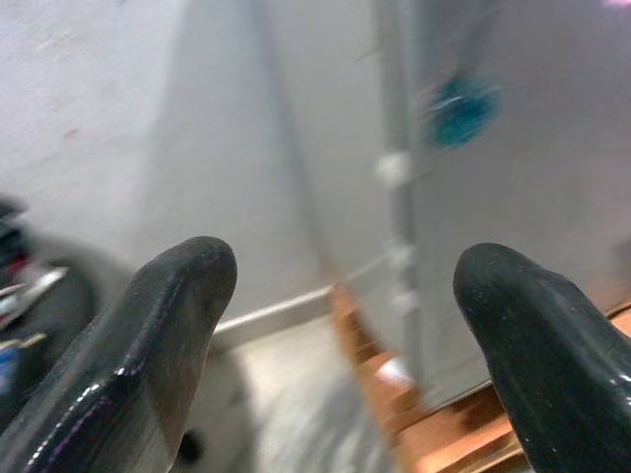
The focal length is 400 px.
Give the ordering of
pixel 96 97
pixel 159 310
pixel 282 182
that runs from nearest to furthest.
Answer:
pixel 159 310
pixel 96 97
pixel 282 182

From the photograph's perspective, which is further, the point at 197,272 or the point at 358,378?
the point at 358,378

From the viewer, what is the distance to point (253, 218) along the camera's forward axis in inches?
37.12

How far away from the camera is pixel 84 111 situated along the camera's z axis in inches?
29.22

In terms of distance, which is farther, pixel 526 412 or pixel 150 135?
pixel 150 135

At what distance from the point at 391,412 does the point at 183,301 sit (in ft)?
2.58

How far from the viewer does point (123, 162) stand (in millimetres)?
809

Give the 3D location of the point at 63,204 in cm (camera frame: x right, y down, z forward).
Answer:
(-52.6, -6.5, 82.2)

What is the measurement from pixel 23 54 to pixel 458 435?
1.03 m

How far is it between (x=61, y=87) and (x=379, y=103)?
0.64m

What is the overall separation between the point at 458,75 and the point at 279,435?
0.83 metres

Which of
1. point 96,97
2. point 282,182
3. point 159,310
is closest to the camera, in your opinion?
point 159,310

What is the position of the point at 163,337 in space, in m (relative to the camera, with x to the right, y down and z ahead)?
(-0.024, 0.016, 0.063)

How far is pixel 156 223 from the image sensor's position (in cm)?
89.0

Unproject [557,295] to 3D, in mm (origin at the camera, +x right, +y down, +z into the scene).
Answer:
(41, 10, 69)

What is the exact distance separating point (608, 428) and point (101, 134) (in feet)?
2.89

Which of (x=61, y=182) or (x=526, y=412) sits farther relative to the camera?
(x=61, y=182)

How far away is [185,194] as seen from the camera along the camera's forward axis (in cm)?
87.4

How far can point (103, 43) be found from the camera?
2.270 feet

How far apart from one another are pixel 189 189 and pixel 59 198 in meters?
0.26

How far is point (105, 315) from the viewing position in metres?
0.07

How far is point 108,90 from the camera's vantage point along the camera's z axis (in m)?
0.73

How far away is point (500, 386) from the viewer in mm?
83
